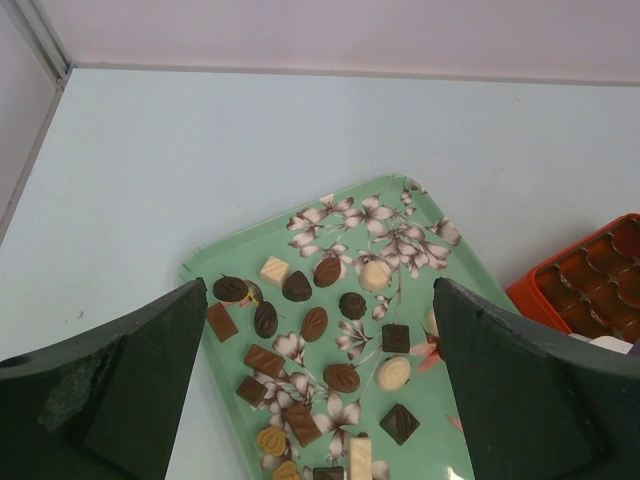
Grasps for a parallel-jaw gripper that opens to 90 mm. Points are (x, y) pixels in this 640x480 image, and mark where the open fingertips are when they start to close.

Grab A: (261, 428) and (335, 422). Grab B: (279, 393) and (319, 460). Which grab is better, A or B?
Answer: B

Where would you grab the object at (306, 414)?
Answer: [[284, 385], [322, 463]]

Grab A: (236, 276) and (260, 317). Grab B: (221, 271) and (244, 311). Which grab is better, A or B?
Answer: B

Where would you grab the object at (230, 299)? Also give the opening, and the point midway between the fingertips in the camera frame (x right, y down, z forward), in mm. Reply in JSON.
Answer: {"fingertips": [[209, 349], [249, 275]], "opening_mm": 86, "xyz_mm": [-95, 69, 400]}

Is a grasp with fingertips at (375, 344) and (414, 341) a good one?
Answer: Yes

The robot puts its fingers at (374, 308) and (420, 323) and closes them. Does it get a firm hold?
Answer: No

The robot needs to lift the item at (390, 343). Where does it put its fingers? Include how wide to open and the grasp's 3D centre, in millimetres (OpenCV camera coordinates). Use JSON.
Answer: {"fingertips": [[371, 338], [418, 339]], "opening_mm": 48, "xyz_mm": [73, 98, 397]}

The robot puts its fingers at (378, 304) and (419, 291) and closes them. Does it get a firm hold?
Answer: No

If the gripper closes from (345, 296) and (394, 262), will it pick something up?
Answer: No

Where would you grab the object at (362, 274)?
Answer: [[370, 256], [372, 303]]

